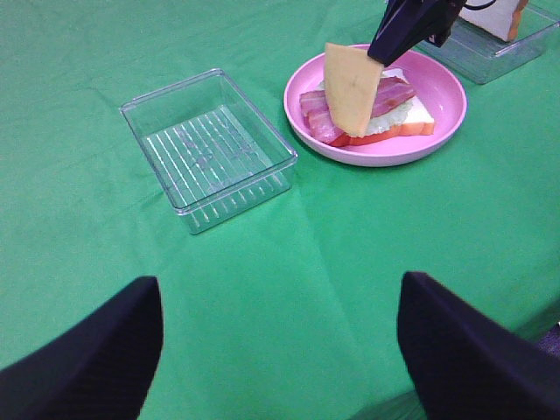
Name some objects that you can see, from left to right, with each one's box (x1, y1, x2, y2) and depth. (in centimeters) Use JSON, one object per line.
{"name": "clear plastic basket", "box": [121, 69, 298, 234], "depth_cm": 51.0}
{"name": "pink plate", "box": [284, 51, 467, 166], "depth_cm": 52.6}
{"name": "bacon slice", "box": [299, 76, 416, 144], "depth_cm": 51.2}
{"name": "clear plastic basket", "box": [417, 4, 560, 84], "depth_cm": 55.3}

